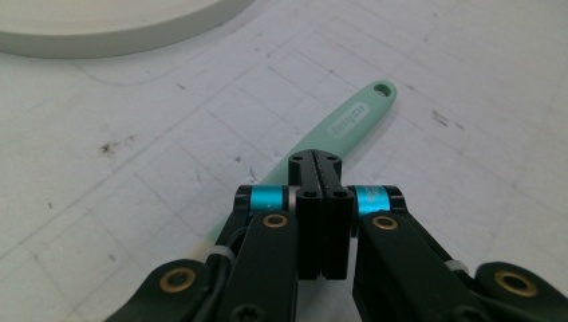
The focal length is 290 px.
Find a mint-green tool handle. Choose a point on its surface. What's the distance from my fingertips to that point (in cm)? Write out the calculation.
Where the fingertips would meet: pixel (308, 180), depth ≈ 11.4 cm
Mint-green tool handle: pixel (347, 124), depth ≈ 12.3 cm
Forward = object depth − fingertip depth = 12.3 − 11.4 = 0.9 cm
Right of the fingertips ≈ 1.7 cm
Down from the fingertips ≈ -2.3 cm
Straight-line distance = √(forward² + right² + down²) = √(0.9² + 1.7² + (-2.3)²) = 3.0 cm
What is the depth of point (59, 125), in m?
0.120
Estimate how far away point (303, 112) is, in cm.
13.2
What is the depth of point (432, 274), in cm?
5.4
